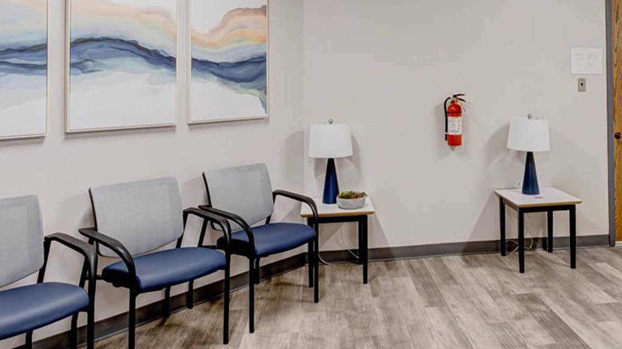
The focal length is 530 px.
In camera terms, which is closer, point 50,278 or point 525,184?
point 50,278

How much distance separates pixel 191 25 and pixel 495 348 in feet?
6.39

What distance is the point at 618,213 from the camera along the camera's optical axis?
11.2ft

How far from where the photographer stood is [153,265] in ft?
6.58

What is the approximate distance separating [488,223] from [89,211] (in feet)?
7.60

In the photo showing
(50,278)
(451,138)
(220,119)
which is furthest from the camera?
(451,138)

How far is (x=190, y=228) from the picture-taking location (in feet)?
8.48

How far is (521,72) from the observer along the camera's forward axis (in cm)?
323

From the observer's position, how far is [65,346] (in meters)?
2.16

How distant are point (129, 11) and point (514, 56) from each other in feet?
7.45

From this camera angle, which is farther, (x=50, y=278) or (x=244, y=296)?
(x=244, y=296)

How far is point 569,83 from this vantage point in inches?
128

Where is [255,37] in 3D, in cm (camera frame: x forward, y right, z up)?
(279, -30, 73)

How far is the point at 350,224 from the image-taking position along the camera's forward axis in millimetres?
3216

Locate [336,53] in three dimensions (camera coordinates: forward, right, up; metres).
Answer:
(3.12, 0.16, 0.73)

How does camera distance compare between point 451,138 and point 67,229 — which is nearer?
point 67,229

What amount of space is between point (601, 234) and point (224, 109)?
2547mm

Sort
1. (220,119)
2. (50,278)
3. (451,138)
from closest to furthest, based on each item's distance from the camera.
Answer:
1. (50,278)
2. (220,119)
3. (451,138)

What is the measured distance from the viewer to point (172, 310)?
98.6 inches

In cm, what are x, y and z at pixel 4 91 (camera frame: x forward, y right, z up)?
(191, -108, 30)

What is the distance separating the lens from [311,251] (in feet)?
9.29

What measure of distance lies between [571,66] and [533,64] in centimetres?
26

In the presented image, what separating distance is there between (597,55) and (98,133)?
2.97 m
